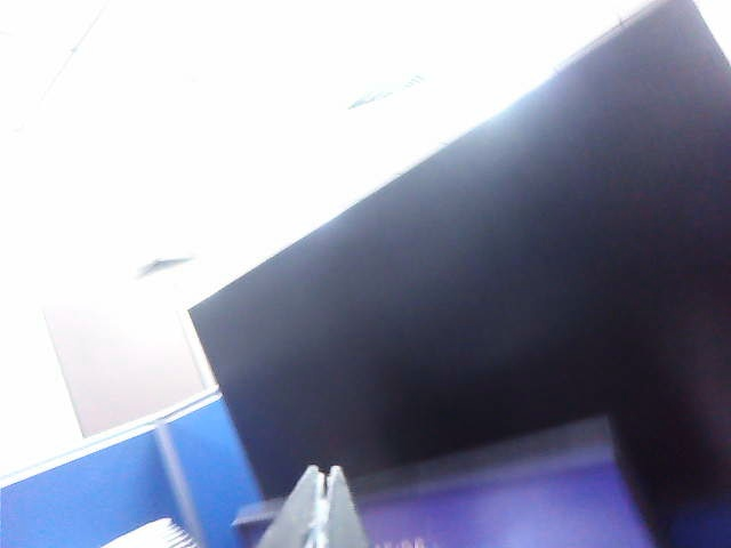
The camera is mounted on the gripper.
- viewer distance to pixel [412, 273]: 20.1 inches
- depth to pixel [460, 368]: 19.5 inches
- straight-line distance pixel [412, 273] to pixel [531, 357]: 5.3 inches
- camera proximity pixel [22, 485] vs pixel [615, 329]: Pixel [615, 329]
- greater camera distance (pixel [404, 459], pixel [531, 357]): Pixel [404, 459]
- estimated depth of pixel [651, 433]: 16.5 inches
